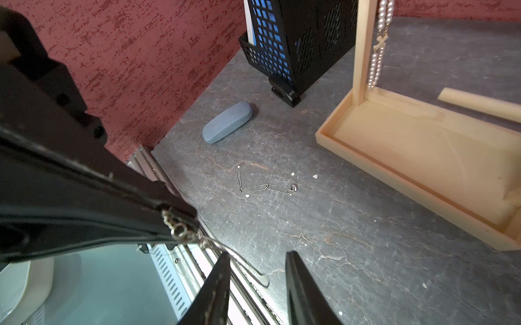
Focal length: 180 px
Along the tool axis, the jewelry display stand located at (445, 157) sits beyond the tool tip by 22.3 cm.
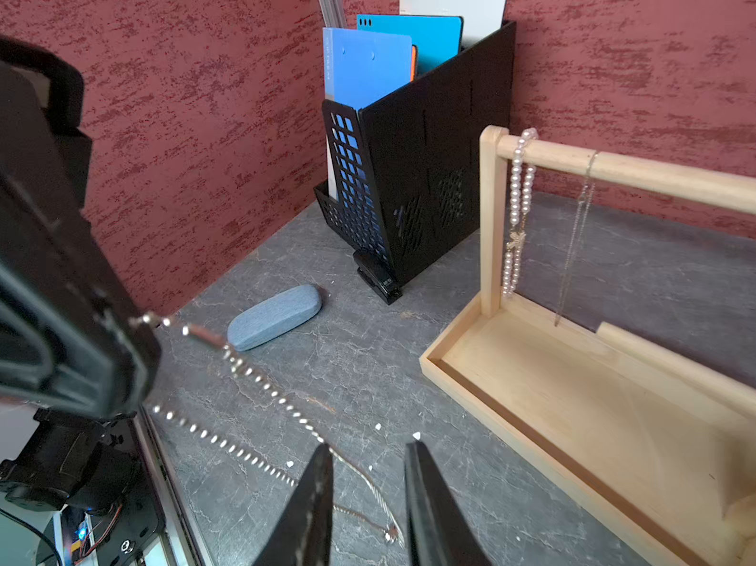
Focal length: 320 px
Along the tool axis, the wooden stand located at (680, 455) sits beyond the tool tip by 14.4 cm.
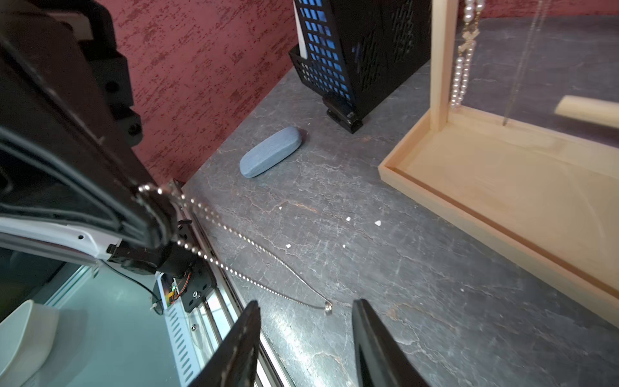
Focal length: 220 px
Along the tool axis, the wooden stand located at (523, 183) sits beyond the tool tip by 19.6 cm.
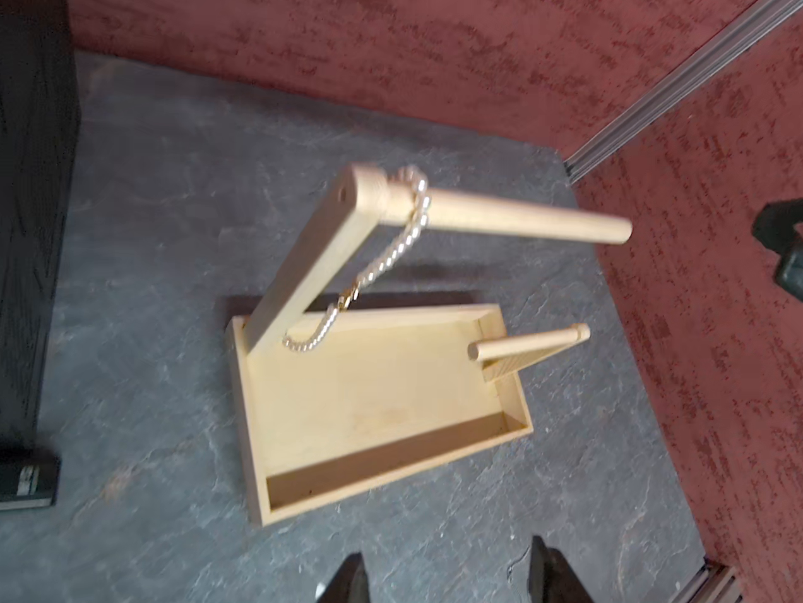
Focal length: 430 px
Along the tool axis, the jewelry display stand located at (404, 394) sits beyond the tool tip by 31.2 cm.
